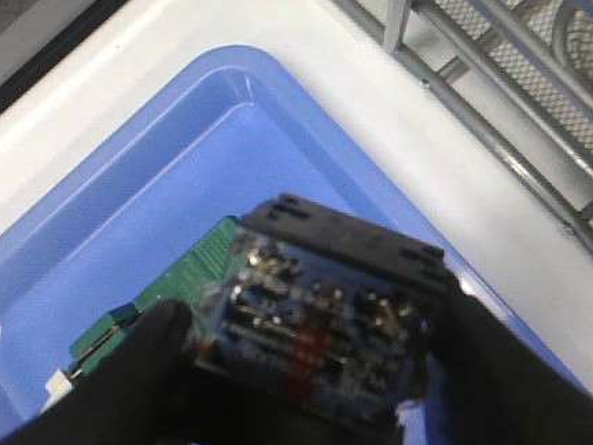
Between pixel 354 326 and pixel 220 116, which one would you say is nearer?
pixel 354 326

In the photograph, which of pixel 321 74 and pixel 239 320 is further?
pixel 321 74

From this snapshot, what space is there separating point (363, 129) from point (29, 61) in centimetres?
20.6

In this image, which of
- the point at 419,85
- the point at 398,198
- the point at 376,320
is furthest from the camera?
the point at 419,85

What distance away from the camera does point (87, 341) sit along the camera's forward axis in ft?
1.11

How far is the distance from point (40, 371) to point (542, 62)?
1.025ft

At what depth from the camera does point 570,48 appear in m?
0.34

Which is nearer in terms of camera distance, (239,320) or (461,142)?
(239,320)

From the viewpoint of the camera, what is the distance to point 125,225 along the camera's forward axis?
0.39 meters

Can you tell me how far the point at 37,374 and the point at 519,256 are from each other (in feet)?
0.90

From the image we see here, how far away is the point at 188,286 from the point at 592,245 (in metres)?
0.20

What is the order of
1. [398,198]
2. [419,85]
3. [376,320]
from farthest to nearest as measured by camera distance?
[419,85] > [398,198] > [376,320]

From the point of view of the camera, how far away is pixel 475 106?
0.35 metres

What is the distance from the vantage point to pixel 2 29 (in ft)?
1.22

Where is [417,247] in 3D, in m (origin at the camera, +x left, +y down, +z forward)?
(-0.021, 0.004, 0.118)

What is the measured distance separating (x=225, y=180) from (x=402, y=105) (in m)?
0.11

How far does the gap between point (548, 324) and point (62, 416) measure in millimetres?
295

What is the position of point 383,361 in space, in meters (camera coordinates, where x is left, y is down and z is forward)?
(-0.013, 0.020, 0.100)

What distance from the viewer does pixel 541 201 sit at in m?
0.34

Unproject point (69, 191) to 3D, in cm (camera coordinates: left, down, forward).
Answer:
(12.5, -1.7, 37.3)

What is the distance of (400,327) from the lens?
3.96 inches

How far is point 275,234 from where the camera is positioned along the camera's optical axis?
0.349 feet

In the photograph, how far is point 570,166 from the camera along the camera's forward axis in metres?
0.33
